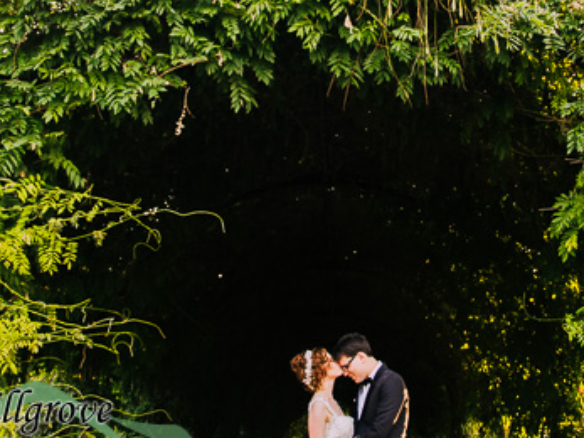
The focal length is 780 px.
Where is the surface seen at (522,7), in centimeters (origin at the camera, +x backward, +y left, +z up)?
(-485, -149, 136)

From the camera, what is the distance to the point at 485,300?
9.33 meters

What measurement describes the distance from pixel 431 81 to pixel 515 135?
57.0 inches

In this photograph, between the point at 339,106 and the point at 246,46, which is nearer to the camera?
the point at 246,46

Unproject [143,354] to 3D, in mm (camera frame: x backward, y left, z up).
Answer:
(-9673, 1775, -1618)

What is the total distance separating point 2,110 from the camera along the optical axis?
16.4 feet

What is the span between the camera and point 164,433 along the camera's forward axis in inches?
531

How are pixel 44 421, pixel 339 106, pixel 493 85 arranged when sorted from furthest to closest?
pixel 339 106, pixel 44 421, pixel 493 85

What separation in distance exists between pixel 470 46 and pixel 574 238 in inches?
56.2

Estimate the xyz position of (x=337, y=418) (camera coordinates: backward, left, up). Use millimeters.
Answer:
(-5105, -298, -1273)

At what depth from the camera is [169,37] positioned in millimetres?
5178

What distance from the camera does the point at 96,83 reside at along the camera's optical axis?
4971 mm

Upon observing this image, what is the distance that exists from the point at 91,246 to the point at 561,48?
180 inches

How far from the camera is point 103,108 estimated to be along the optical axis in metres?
5.22

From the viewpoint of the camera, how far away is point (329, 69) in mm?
5115

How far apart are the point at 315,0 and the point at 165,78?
1.08m

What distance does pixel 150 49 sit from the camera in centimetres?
500

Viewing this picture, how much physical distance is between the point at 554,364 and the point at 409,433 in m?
13.6

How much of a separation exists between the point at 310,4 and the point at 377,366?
2297 mm

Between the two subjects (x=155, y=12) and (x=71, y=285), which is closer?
(x=155, y=12)

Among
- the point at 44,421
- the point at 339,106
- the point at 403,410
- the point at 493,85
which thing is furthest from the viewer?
the point at 339,106

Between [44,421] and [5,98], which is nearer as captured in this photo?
[5,98]

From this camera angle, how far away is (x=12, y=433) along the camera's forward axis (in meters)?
5.05
